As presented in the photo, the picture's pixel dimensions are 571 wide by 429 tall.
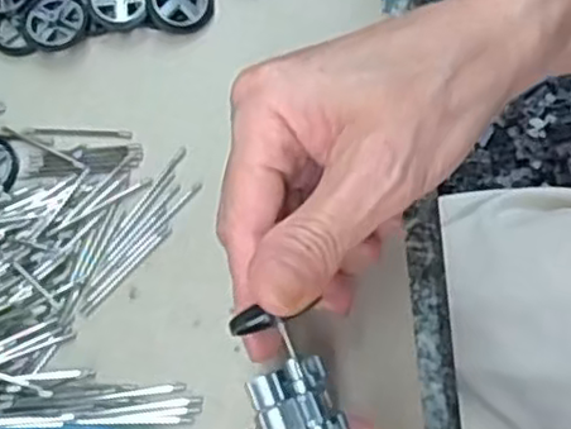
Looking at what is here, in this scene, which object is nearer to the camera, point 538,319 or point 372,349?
point 372,349

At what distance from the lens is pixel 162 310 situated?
1.048ft

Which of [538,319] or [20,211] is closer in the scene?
[20,211]

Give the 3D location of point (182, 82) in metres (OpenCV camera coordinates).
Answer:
(-0.042, -0.054, 0.354)

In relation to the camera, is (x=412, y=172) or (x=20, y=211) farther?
(x=20, y=211)

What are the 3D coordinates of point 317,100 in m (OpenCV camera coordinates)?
(0.009, -0.032, 0.242)

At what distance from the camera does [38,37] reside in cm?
36.2

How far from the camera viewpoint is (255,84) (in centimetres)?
24.7

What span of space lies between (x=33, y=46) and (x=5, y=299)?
11.1cm

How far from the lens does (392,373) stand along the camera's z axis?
30.3 centimetres

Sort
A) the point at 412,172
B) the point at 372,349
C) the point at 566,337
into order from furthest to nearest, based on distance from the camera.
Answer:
the point at 566,337, the point at 372,349, the point at 412,172

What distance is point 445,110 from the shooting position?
0.241 meters

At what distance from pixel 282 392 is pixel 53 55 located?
19.3 cm

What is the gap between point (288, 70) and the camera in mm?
246

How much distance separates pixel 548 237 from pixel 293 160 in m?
0.284

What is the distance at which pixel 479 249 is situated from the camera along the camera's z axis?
502 millimetres

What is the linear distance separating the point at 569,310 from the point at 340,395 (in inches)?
8.53

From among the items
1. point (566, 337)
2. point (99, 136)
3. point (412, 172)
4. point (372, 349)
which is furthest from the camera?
point (566, 337)

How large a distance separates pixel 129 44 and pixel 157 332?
0.124 meters

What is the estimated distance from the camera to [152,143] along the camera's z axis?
0.345m

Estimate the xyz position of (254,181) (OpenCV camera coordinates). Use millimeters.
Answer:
(-9, -10, 250)

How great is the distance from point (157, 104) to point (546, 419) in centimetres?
29.5

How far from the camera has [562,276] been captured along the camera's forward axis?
47.4cm
